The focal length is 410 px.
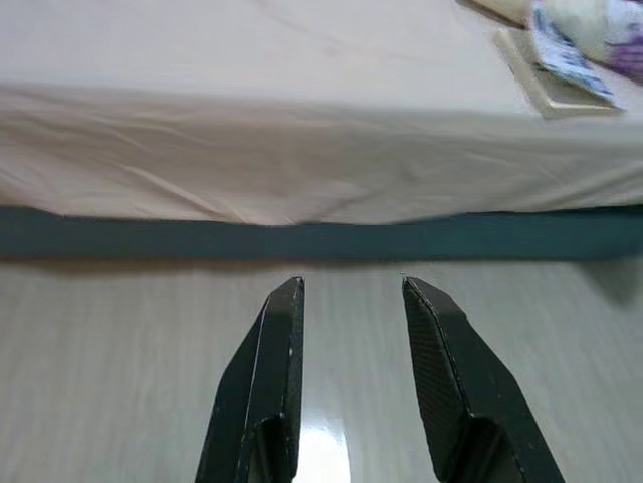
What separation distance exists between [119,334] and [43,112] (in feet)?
1.371

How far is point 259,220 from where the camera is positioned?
71.4 cm

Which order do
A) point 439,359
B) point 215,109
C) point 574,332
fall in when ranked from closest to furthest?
point 439,359 < point 215,109 < point 574,332

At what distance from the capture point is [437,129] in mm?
595

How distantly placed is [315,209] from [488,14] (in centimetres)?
48.2

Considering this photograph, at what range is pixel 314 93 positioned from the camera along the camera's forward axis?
0.571m

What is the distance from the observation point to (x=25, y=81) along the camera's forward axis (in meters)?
0.527

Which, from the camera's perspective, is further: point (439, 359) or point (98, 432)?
point (98, 432)

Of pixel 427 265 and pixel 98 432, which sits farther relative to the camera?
pixel 427 265

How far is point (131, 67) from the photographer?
54.8 centimetres

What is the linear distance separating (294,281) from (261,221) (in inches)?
24.45

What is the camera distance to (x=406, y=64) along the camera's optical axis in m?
0.631

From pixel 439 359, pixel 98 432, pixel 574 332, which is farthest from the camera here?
pixel 574 332

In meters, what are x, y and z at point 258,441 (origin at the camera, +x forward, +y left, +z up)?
(0.065, 0.010, -0.033)

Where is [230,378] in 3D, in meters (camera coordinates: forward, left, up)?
(0.074, 0.017, -0.026)

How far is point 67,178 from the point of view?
616 millimetres

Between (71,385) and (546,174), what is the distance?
876mm

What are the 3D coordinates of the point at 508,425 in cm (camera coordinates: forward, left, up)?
(6.4, -2.9, -3.0)

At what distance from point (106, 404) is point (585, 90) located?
928 millimetres

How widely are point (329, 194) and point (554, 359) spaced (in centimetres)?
60.4

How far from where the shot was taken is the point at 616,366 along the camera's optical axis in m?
0.869

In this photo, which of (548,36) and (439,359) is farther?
(548,36)

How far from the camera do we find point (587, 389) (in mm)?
828
